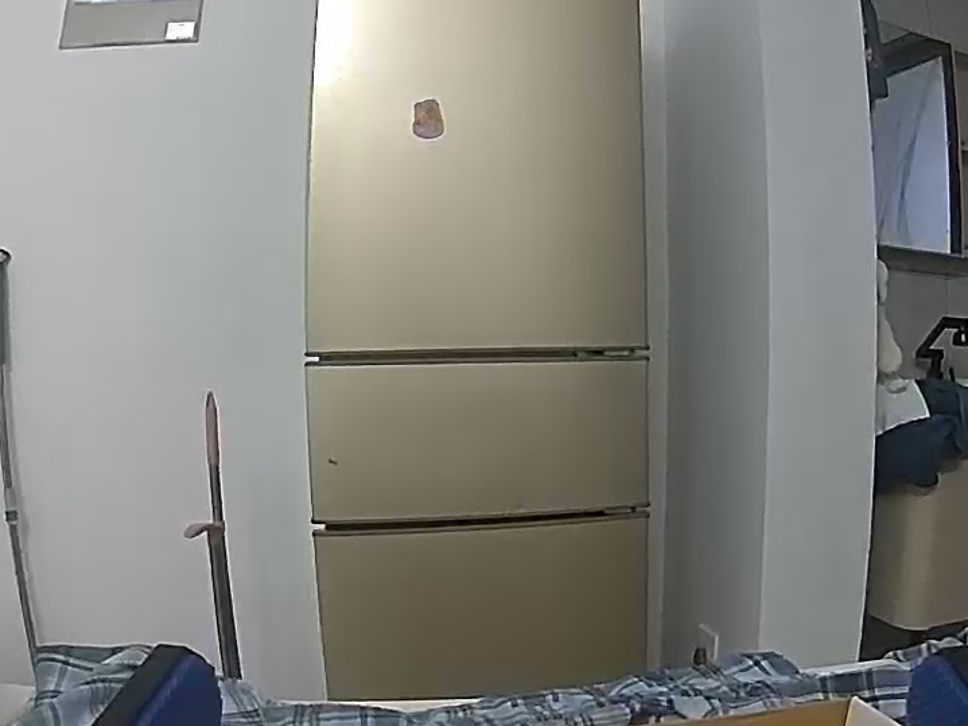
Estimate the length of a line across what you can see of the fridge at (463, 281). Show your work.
Real size ≈ 51.7 cm
Endpoints: (307, 281), (645, 281)
Apparent size = 645 − 307 = 338 px
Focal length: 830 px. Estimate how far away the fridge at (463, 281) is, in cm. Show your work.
Distance from the camera = focal length × real size ÷ apparent size = 830 × 51.7 ÷ 338 = 127.0 cm
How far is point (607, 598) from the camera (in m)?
1.303
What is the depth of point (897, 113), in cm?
214.3
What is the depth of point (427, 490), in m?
1.220
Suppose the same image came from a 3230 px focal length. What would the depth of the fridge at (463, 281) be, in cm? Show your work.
Distance from the camera = focal length × real size ÷ apparent size = 3230 × 51.7 ÷ 338 = 494.1 cm
